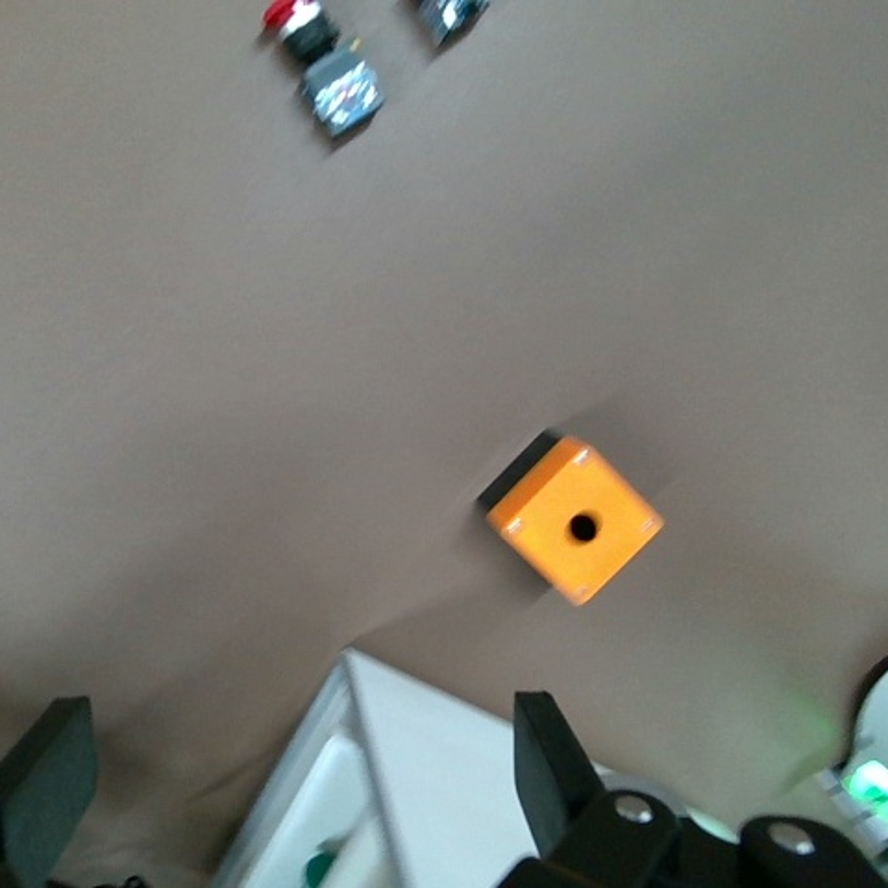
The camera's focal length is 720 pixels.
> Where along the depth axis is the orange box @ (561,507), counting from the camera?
44 cm
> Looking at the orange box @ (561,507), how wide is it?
10 cm
